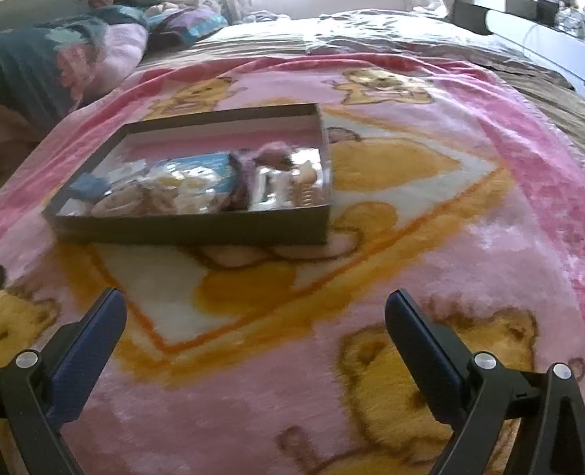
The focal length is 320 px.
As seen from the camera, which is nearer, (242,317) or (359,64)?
(242,317)

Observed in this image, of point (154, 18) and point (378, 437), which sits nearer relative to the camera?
point (378, 437)

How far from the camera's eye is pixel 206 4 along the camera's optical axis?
182.0 centimetres

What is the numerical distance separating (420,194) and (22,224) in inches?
19.79

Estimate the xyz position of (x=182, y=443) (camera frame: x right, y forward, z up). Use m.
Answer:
(-0.059, 0.152, -0.124)

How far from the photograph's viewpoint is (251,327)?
0.214 m

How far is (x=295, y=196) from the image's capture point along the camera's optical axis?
28.4cm

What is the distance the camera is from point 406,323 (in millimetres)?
101

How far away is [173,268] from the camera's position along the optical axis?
0.851 feet

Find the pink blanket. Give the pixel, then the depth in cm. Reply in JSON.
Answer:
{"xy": [442, 258], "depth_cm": 24.5}

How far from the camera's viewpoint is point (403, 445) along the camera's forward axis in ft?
0.475

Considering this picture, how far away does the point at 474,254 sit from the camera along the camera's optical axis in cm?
24.3

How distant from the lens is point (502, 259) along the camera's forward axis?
0.767 ft

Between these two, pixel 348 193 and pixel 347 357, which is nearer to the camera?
pixel 347 357

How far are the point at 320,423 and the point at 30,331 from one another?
9.53 inches

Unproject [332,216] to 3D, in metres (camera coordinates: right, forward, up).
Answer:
(0.037, 0.296, 0.019)

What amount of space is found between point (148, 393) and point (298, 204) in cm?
19.4

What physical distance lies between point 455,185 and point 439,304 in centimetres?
15.7

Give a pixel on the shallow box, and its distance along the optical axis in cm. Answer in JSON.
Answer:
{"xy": [207, 220], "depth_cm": 25.5}
